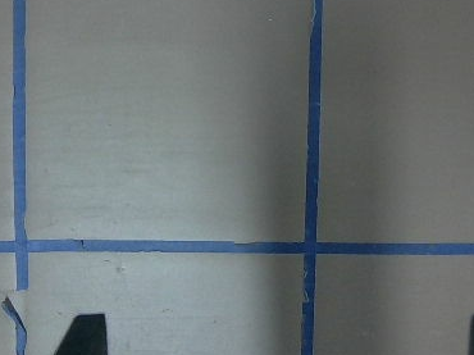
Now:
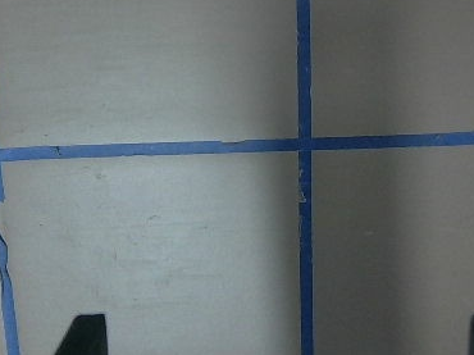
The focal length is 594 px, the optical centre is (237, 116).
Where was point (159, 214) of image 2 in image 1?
[172, 308]
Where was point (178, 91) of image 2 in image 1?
[196, 194]
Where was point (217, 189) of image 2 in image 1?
[227, 286]
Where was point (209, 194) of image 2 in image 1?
[220, 291]
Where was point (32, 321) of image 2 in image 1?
out of view
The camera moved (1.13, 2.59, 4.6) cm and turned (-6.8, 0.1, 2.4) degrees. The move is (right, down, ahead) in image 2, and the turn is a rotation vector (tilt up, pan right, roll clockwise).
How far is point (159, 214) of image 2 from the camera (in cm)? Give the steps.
In image 1: (172, 308)
Lens distortion: small
Without the rotation = (172, 308) rotated by (6.8, -0.1, -2.4) degrees = (179, 235)
Shift in y = 235 − 214 = 21 px
Pixels from centre = 235 − 116 = 119 px
Depth = (focal length × move down − pixels from centre × move ahead) / shift = (594 × 2.59 − 119 × 4.6) / 21 = (1538.46 − 547.4) / 21 = 991.06 / 21 = 47.2 cm
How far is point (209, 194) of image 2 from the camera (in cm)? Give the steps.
In image 1: (220, 291)
Lens distortion: small
Without the rotation = (220, 291) rotated by (6.8, -0.1, -2.4) degrees = (225, 217)
Shift in y = 217 − 194 = 23 px
Pixels from centre = 217 − 116 = 101 px
Depth = (focal length × move down − pixels from centre × move ahead) / shift = (594 × 2.59 − 101 × 4.6) / 23 = (1538.46 − 464.6) / 23 = 1073.86 / 23 = 46.7 cm
